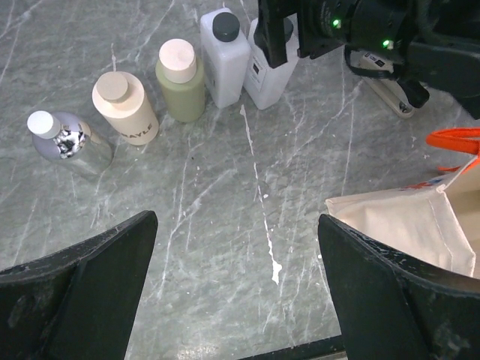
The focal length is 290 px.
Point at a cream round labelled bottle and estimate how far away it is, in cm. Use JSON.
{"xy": [124, 109], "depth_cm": 39.1}
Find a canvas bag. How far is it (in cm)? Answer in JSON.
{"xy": [420, 225], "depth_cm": 32.5}
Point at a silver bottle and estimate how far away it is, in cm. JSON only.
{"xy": [67, 142], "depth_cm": 38.4}
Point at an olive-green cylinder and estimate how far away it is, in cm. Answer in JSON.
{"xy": [180, 82], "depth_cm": 40.9}
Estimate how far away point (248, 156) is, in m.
0.533
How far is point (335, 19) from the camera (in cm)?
25.6
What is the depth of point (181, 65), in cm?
38.3
